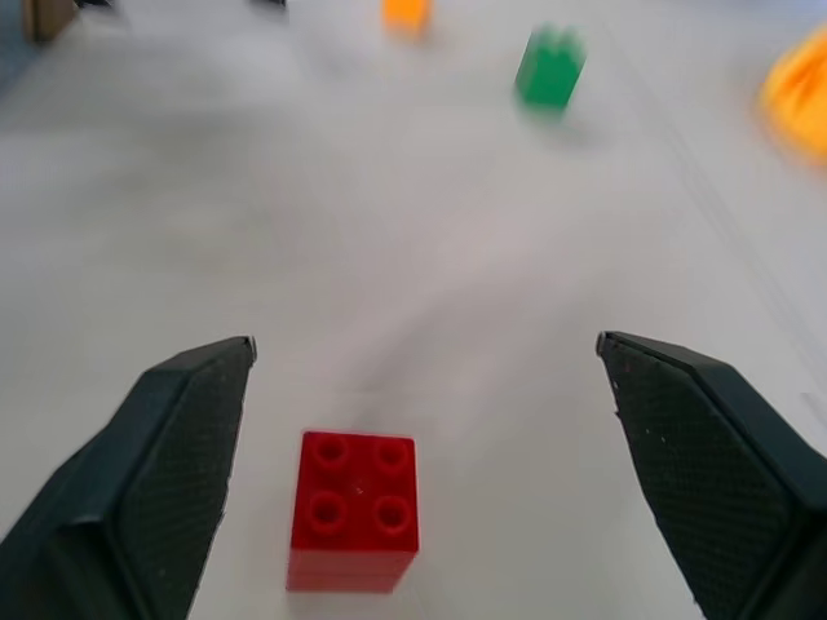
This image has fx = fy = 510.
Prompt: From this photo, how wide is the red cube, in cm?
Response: Approximately 3 centimeters.

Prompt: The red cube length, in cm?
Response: Probably 5 centimeters.

